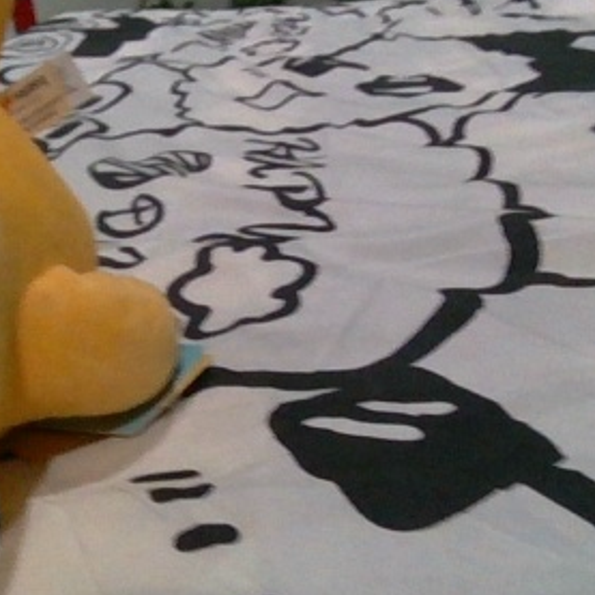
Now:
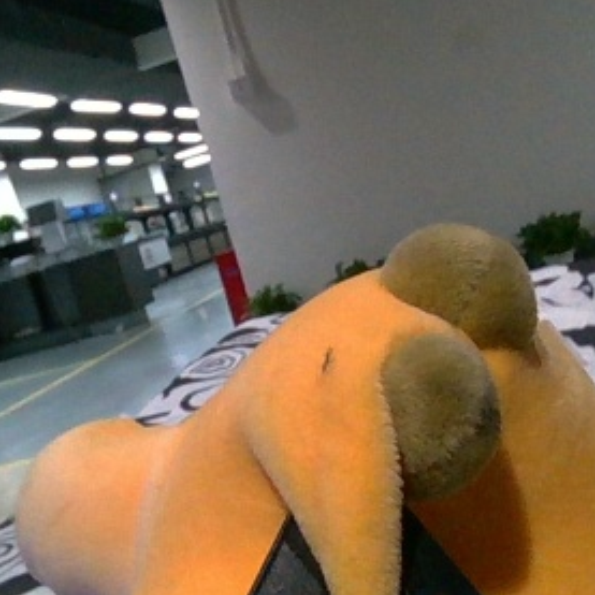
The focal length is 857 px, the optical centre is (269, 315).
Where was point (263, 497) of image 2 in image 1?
moved
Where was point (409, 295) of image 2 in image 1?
moved
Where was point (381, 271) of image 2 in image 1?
moved
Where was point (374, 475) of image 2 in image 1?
moved
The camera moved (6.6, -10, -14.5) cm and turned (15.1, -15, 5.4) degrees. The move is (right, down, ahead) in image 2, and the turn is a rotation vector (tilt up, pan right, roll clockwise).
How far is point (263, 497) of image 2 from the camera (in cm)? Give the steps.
Same point in image 1: it moved, so can't triangulate
Depth by eye ≈ 10.1 cm
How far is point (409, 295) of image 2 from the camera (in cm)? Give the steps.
Same point in image 1: it moved, so can't triangulate
Depth by eye ≈ 12.2 cm
